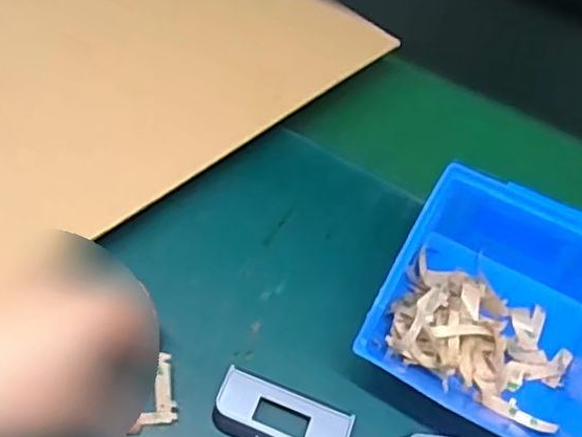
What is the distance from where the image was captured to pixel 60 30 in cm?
57.2

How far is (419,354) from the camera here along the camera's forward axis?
379mm

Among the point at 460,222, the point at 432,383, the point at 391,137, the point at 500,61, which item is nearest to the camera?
the point at 432,383

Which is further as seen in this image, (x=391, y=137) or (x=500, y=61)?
(x=500, y=61)

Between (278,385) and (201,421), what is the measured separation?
48mm

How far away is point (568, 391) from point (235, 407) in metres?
0.193

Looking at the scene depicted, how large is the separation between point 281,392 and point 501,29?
2.041 ft

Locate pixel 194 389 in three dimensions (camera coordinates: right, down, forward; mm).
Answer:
(-56, 98, 364)

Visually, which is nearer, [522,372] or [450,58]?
[522,372]

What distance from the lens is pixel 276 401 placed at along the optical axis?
1.190 ft

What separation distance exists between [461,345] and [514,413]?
4.5 centimetres

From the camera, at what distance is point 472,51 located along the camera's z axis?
2.763 ft

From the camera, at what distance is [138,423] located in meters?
0.349

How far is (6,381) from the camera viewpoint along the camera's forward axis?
1.025 feet

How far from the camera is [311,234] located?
1.426 feet

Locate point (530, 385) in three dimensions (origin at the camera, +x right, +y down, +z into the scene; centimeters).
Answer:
(13.9, 9.7, 39.4)

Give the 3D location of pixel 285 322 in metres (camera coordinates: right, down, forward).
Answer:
(-0.004, 0.064, 0.398)

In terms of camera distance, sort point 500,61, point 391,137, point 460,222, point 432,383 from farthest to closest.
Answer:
point 500,61, point 391,137, point 460,222, point 432,383

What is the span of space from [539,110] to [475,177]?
480 mm

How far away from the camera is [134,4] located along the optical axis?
596mm

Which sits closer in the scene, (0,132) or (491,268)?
(491,268)

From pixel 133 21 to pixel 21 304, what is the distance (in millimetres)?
367

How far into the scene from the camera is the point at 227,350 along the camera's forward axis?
381 millimetres
